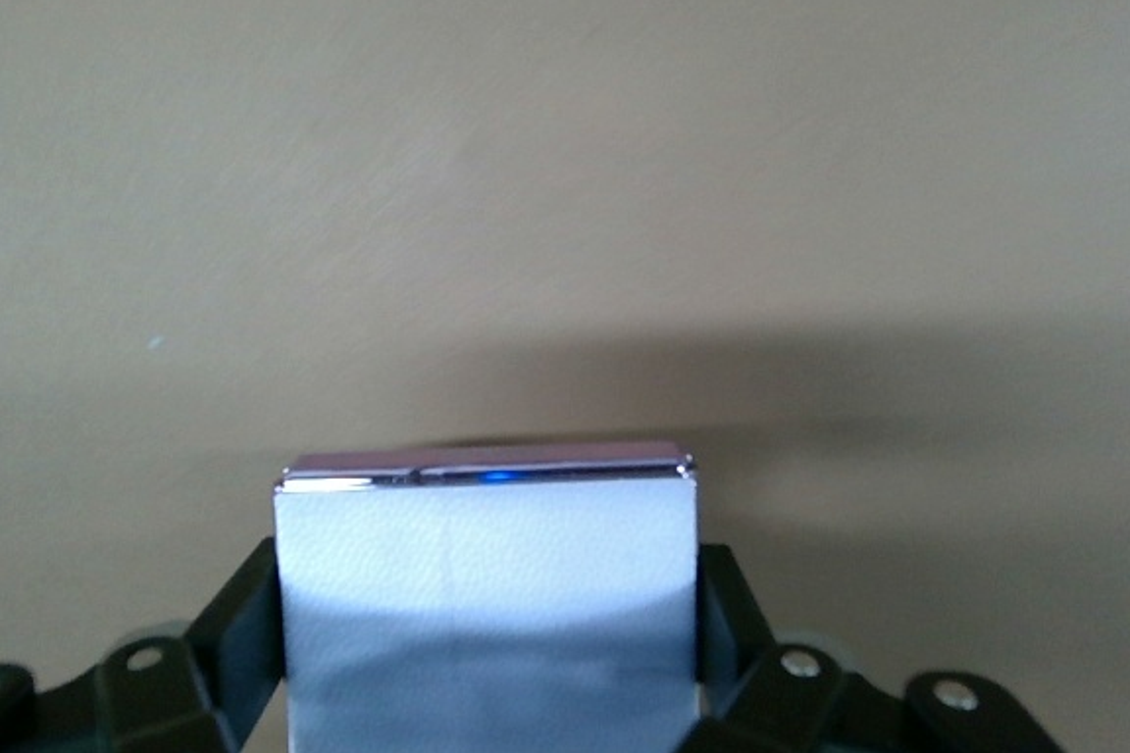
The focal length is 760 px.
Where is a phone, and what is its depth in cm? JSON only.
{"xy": [491, 599], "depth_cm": 12.9}
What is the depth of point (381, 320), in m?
0.19
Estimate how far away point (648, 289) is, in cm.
18.5
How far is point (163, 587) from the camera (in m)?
0.19
